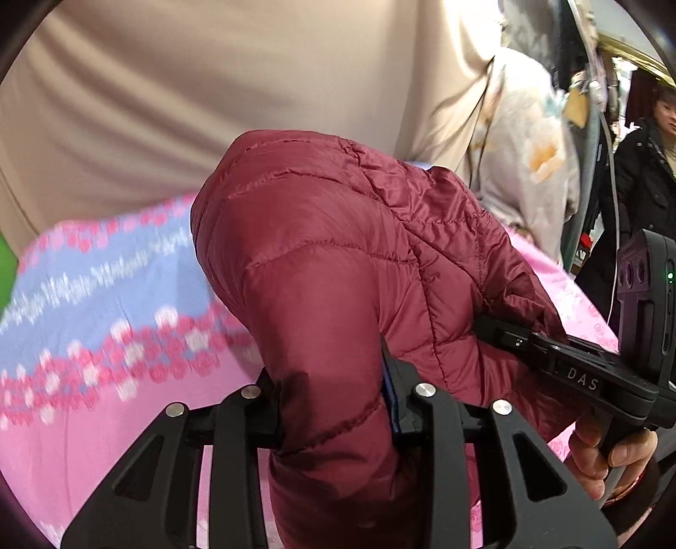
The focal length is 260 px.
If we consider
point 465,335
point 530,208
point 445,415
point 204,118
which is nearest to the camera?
point 445,415

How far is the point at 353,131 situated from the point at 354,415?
611mm

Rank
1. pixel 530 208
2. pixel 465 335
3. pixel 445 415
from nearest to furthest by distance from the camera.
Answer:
pixel 445 415, pixel 465 335, pixel 530 208

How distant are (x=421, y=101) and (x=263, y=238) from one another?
0.635m

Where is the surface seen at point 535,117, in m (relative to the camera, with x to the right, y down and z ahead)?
(0.491, -0.398, 0.414)

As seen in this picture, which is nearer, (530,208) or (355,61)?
(355,61)

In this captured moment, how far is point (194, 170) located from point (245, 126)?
13.5 centimetres

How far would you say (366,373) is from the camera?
0.266 feet

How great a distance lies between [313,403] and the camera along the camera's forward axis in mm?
69

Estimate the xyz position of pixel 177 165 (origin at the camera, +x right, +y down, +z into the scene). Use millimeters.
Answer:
(-314, -220, 410)

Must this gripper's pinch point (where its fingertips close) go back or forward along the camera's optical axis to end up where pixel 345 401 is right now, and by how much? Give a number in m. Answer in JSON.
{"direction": "back", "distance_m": 0.059}

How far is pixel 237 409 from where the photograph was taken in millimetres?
66

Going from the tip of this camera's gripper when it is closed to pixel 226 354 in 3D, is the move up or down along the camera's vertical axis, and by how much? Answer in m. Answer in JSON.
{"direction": "down", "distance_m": 0.059}

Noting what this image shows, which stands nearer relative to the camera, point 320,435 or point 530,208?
point 320,435

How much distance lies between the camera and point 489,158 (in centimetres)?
55.9

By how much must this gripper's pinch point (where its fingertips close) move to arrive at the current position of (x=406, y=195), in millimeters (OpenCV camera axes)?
(54, -98, 59)

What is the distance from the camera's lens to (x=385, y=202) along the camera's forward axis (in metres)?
0.180

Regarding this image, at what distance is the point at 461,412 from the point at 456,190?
0.190 meters

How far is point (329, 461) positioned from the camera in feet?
0.208

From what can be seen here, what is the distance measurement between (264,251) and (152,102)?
17.75 inches

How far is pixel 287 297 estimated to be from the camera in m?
0.086

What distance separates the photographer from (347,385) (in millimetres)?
75

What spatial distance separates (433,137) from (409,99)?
0.380ft

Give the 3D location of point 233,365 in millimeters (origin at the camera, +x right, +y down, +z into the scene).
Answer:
(-122, 103, 279)

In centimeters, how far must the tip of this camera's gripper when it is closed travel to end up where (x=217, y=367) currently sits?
22.0

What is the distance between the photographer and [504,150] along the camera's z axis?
1.678 ft

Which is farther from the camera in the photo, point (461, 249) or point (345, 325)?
point (461, 249)
